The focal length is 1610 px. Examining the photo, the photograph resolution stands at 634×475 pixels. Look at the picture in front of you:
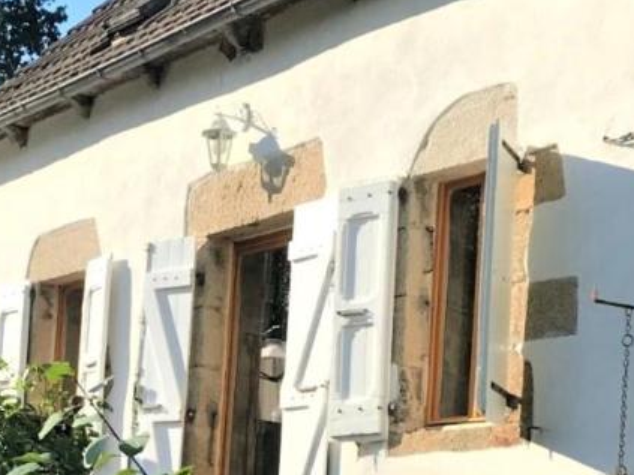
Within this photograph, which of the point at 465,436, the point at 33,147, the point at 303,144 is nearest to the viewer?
the point at 465,436

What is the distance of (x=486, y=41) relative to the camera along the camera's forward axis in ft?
21.6

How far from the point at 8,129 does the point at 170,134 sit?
1.65 metres

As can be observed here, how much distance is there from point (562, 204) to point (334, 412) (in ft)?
4.65

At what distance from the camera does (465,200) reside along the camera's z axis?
679 centimetres

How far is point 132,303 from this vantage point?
843 centimetres

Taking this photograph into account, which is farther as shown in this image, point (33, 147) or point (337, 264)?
point (33, 147)

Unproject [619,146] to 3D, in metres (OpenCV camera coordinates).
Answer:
(1.09, -0.33, 5.89)

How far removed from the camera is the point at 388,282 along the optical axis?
6.66 m

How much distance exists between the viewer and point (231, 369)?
26.4 ft

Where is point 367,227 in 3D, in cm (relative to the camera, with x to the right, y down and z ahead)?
(21, -4, 682)

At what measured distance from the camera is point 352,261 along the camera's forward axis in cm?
686

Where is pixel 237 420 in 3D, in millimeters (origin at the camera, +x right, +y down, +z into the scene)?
(-397, 913, 8031)

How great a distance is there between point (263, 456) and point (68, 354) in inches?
76.9

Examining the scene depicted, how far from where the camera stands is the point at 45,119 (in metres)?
9.50

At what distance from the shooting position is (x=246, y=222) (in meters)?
7.75

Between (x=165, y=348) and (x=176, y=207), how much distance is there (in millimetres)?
737

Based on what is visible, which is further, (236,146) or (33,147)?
(33,147)

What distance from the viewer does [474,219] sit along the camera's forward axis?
675 cm

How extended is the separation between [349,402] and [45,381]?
2324mm

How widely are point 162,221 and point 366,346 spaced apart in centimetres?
197

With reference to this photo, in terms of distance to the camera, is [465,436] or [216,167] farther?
[216,167]

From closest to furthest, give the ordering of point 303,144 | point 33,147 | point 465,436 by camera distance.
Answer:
point 465,436, point 303,144, point 33,147
